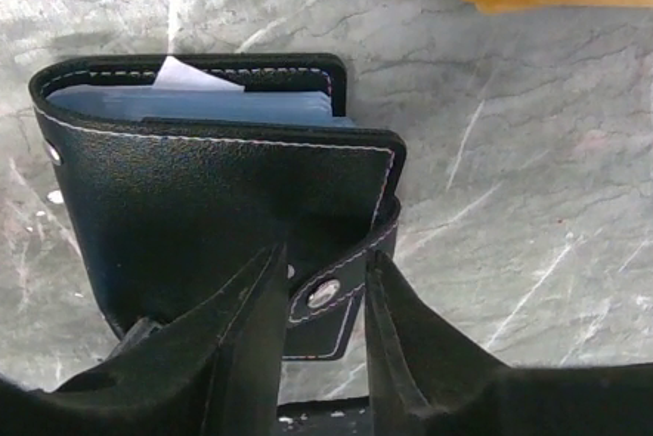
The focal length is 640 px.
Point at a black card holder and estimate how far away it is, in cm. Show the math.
Pixel: (189, 192)
Opposite edges: (60, 185), (395, 230)
Span in the image = sqrt((395 - 60)**2 + (230 - 185)**2) = 338 px
Real span ~ 8.3 cm
Depth = focal length * real span / span in the image = 640 * 8.3 / 338 = 15.7 cm
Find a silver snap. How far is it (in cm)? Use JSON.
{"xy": [328, 288], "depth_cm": 17.7}
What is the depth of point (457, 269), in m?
0.209
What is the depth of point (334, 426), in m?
0.284
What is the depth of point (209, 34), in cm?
14.2
